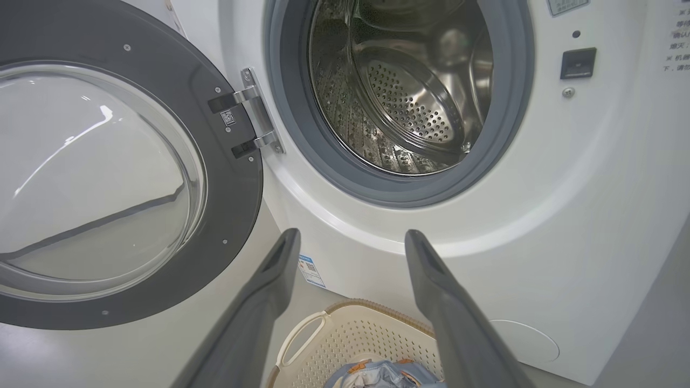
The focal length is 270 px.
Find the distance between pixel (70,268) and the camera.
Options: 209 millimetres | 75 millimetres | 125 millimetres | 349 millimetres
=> 349 millimetres
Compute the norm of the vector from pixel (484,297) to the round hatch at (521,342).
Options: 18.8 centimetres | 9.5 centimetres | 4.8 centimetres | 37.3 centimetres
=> 9.5 centimetres
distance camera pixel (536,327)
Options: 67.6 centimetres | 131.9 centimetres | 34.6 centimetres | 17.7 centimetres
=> 34.6 centimetres
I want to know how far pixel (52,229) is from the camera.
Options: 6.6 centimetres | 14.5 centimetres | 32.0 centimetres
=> 32.0 centimetres
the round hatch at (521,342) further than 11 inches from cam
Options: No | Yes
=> Yes
